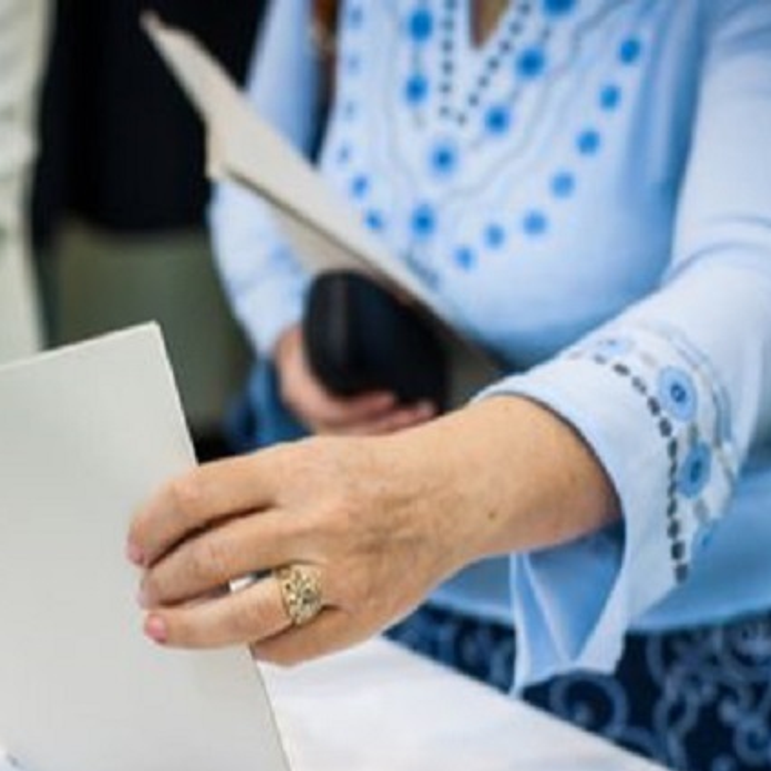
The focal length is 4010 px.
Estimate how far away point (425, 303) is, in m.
2.349
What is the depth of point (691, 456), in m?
2.084
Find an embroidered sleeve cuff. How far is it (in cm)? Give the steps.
Location: (651, 489)
Edges: (575, 668), (666, 336)
Span in the image = √((666 - 575)² + (668 - 336)²) = 344 px
Real span ≈ 17.8 cm
Depth = focal length × real span / span in the image = 4010 × 17.8 / 344 = 207.5 cm
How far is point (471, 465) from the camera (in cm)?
197.1
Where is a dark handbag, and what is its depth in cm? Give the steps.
Location: (372, 341)
Edges: (305, 298), (449, 390)
Span in the image = √((449 - 305)² + (390 - 298)²) = 171 px
Real span ≈ 10.3 cm
Depth = focal length × real span / span in the image = 4010 × 10.3 / 171 = 241.5 cm
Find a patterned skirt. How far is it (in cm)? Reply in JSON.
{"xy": [766, 708], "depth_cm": 236.3}
